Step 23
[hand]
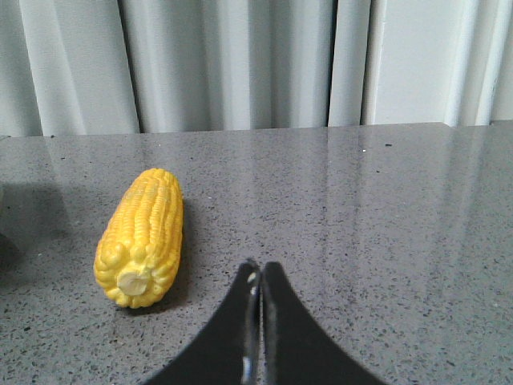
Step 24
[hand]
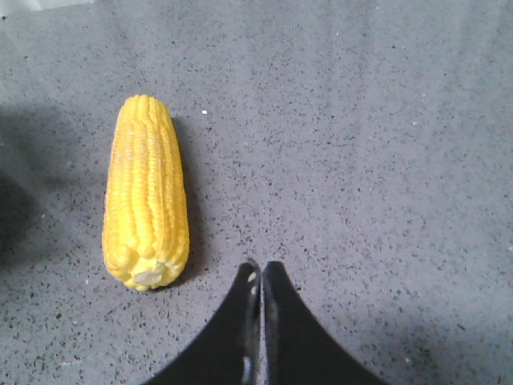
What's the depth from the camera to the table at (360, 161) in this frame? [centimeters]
29.9 centimeters.
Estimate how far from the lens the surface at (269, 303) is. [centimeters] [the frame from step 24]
9.1 centimeters.
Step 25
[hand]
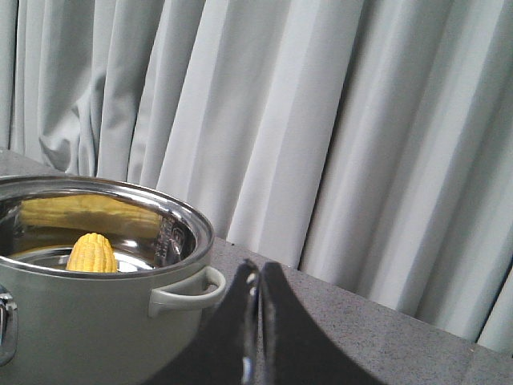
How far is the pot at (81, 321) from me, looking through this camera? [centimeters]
29.2 centimeters.
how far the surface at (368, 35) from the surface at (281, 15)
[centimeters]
15.2 centimeters.
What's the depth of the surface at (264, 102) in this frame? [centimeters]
72.1 centimeters.
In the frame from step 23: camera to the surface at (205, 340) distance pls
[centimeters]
7.6 centimeters.
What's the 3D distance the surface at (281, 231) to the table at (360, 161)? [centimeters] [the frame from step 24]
8.5 centimeters.
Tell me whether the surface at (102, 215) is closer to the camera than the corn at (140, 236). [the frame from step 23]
No.
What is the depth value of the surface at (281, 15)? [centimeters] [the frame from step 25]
67.5 centimeters.
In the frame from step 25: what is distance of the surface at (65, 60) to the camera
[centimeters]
89.0 centimeters.
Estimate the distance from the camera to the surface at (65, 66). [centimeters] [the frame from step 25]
89.6 centimeters.
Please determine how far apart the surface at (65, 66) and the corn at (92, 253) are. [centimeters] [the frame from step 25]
66.0 centimeters.
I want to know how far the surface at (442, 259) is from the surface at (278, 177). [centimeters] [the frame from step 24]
12.3 centimeters.
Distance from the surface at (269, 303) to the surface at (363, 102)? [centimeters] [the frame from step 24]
28.2 centimeters.
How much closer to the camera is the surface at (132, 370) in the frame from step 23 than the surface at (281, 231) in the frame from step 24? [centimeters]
6.3 centimeters.
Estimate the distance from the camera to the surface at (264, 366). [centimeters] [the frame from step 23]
10.3 centimeters.
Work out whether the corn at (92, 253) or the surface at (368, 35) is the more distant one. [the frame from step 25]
The surface at (368, 35).
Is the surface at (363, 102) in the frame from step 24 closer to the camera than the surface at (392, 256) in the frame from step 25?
Yes.
